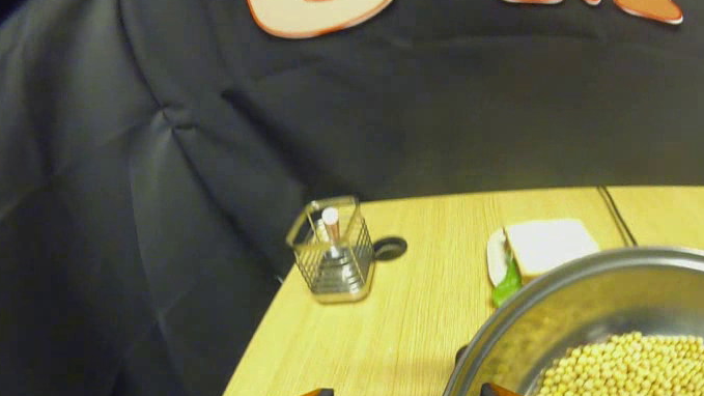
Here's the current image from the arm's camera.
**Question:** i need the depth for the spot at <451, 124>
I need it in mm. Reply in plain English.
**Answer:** Roughly 510 mm.

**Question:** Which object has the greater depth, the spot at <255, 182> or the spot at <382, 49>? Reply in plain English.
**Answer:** The spot at <255, 182> is farther.

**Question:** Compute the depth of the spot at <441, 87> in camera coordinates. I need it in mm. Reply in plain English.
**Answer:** It's about 467 mm away.

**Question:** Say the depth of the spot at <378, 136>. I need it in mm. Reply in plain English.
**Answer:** Roughly 570 mm.

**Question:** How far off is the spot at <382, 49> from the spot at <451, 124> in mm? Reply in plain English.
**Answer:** ~179 mm

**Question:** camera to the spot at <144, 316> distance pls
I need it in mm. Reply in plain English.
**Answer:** Roughly 506 mm.

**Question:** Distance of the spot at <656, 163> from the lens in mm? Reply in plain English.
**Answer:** I'd estimate 389 mm.

